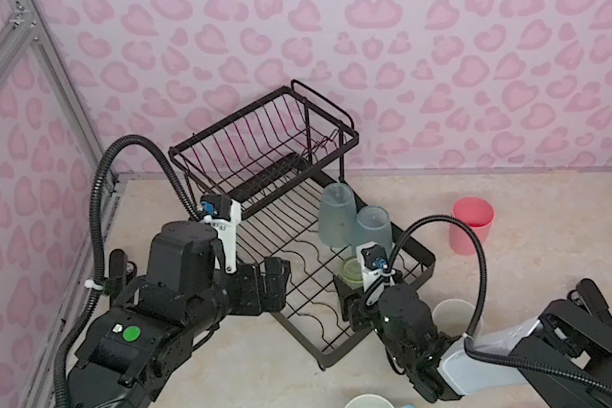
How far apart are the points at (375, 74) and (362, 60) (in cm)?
3.9
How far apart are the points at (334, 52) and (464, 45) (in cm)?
24.5
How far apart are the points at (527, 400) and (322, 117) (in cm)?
60.1
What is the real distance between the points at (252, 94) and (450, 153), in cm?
45.3
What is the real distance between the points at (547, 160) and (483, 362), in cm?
74.6
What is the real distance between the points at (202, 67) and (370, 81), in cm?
32.7
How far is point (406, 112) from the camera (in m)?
1.146
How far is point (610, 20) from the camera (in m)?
0.988
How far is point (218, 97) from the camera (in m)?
1.110
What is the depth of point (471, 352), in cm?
67.2
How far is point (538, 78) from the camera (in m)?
1.082
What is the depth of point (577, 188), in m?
1.208
